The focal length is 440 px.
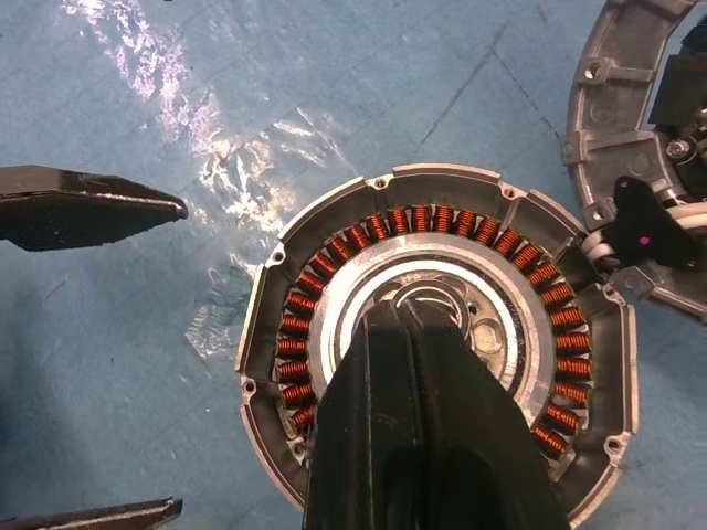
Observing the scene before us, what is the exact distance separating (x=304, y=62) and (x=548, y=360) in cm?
14.8

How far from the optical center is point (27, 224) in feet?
0.386

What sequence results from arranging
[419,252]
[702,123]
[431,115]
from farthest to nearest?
[431,115], [419,252], [702,123]

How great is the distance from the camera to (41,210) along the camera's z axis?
0.378ft

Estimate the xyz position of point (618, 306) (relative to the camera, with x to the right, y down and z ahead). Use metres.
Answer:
(0.067, 0.010, 0.106)

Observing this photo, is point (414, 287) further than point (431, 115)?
No

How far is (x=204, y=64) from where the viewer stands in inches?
7.24

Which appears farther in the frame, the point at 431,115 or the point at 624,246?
the point at 431,115

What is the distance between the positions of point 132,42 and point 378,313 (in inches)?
6.92

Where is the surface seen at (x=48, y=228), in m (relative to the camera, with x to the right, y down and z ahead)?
(-0.084, -0.011, 0.121)

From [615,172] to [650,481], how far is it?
8.1cm

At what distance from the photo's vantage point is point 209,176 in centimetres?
16.9

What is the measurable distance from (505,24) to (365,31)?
0.058m

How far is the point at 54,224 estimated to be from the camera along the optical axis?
0.396 ft

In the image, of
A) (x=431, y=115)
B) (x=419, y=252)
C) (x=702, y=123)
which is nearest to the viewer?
(x=702, y=123)

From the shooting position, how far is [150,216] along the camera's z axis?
0.126 metres

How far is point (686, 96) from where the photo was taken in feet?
0.300

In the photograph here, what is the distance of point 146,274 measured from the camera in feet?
0.522

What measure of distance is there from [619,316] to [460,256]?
41mm

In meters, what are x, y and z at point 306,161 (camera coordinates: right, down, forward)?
(-0.016, -0.041, 0.169)

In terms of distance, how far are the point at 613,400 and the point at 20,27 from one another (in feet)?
0.898

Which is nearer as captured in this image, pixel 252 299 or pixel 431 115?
pixel 252 299

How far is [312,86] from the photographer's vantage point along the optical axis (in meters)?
0.178
